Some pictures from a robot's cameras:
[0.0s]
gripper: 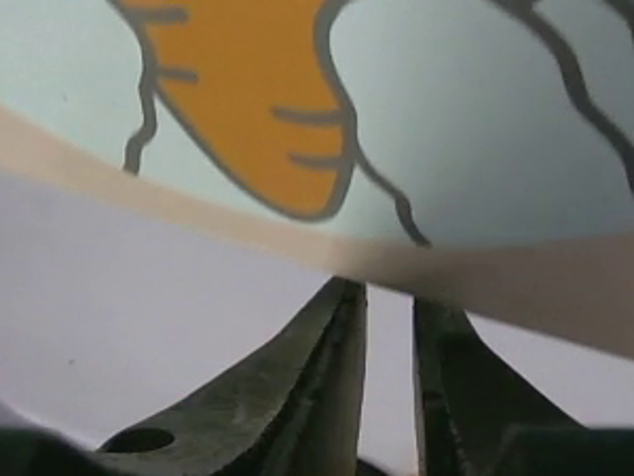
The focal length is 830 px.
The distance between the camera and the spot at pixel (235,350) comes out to 262 mm.
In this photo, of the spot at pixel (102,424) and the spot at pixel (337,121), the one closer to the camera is the spot at pixel (337,121).
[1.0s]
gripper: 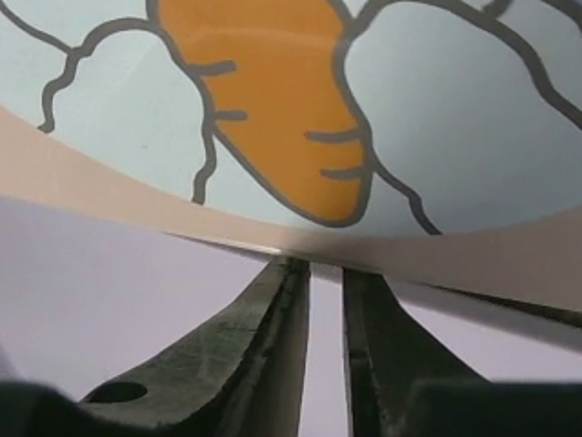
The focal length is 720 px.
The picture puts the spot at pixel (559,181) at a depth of 89 mm.
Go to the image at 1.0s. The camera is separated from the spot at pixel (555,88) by 80 mm.
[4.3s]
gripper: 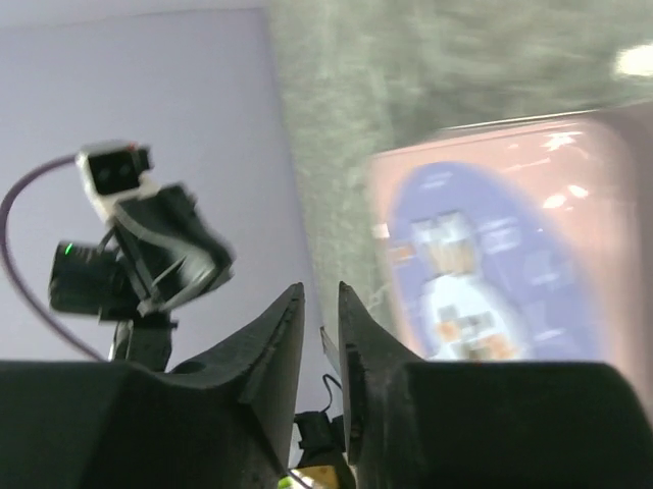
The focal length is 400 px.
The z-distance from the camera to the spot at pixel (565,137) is 141 mm.
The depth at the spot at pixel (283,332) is 96 mm.
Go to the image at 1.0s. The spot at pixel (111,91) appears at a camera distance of 111 mm.
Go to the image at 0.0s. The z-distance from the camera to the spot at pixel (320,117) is 93 mm.
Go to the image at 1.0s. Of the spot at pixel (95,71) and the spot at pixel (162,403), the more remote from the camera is the spot at pixel (95,71).
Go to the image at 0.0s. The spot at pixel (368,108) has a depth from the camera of 88 mm.
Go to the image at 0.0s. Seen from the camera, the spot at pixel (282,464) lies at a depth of 73 mm.
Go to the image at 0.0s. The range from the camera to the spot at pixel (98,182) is 126 mm.
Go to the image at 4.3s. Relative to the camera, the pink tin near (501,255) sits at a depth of 191 mm.
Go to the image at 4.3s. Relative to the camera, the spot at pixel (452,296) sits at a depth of 243 mm.
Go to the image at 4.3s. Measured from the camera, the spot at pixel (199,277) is 300 mm away.
